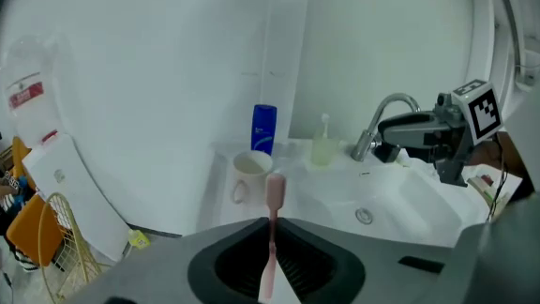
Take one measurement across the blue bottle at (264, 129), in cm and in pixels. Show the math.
True size ≈ 5.6 cm
Opposite edges: (251, 128), (275, 130)
Apparent size = √((275 - 251)² + (130 - 128)²) = 24 px
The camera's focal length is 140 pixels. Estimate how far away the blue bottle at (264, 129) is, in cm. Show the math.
Depth = focal length · true size / apparent size = 140 · 5.6 / 24 = 32.7 cm
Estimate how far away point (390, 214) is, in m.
0.420
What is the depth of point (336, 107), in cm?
56.3
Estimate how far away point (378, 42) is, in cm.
43.0
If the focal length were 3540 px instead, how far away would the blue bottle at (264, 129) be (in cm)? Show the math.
Depth = focal length · true size / apparent size = 3540 · 5.6 / 24 = 826.0 cm
